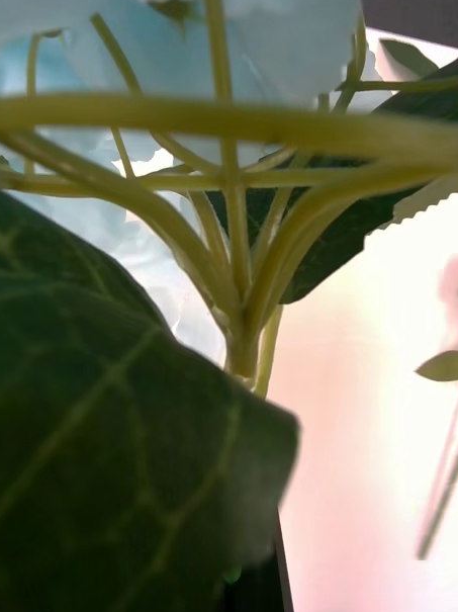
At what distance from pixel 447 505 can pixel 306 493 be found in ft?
0.52

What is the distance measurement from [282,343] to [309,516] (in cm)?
18.7

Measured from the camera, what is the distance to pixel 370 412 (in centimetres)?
40.9

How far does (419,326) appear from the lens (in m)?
0.40

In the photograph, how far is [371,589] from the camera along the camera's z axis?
0.43 m

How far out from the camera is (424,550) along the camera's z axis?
43.0 cm

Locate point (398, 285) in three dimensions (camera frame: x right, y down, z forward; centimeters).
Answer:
(17.2, -2.1, 39.8)

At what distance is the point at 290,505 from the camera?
411 millimetres

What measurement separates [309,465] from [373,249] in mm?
230

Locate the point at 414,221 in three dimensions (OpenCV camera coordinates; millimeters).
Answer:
(185, -85, 393)

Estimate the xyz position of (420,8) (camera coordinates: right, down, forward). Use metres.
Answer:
(0.190, -0.297, 0.386)

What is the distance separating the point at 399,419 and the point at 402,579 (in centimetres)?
18.2

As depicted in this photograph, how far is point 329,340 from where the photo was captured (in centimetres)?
39.7

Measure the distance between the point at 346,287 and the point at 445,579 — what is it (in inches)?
13.60

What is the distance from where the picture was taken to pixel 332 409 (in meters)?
0.41

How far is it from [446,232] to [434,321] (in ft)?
0.30

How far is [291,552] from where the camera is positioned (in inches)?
16.37

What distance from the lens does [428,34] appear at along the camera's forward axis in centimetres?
38.8
